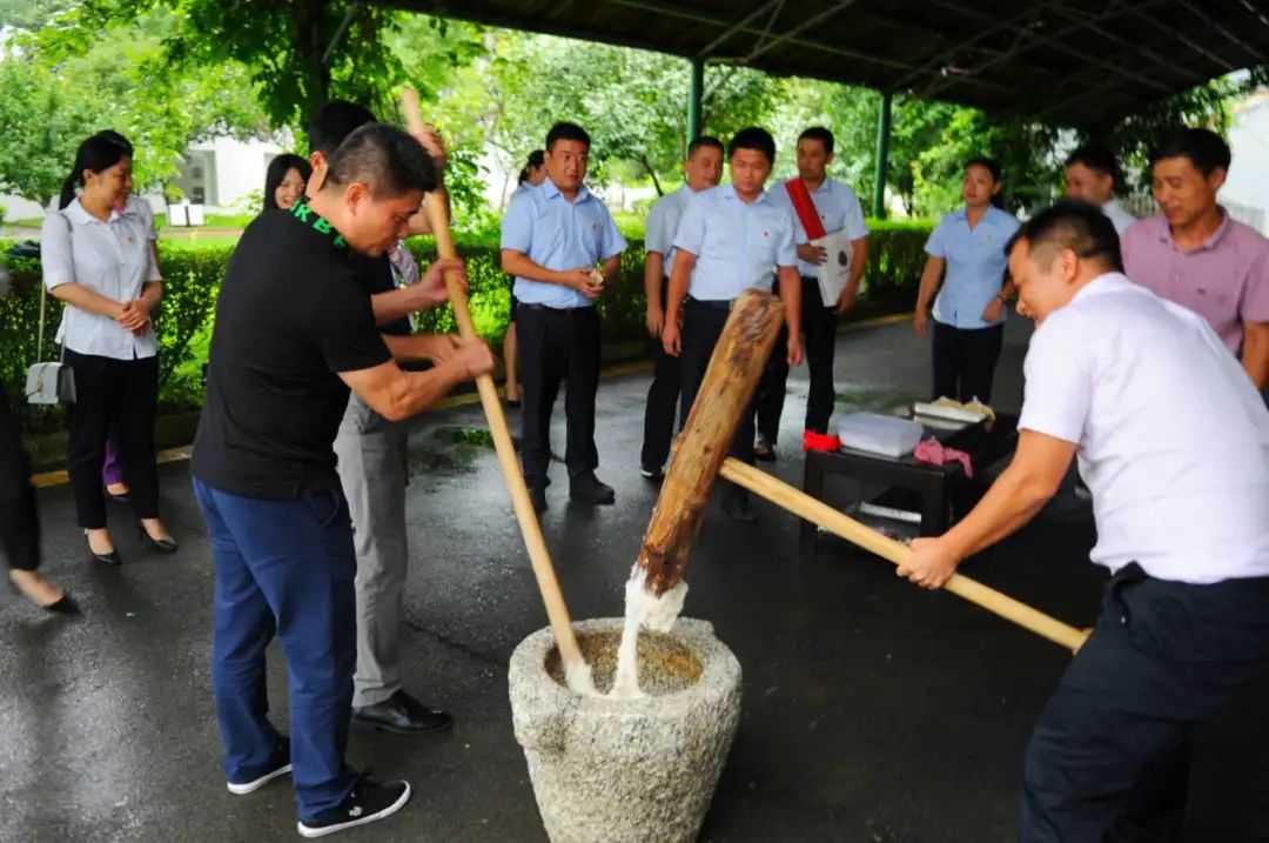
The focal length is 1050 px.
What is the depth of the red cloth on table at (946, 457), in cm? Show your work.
Endpoints: (913, 451), (973, 470)
Real size ≈ 28.9 cm
Apparent size = √((973 - 913)² + (470 - 451)²) = 63 px
Distance = focal length × real size / apparent size = 1050 × 28.9 / 63 = 481.7 cm
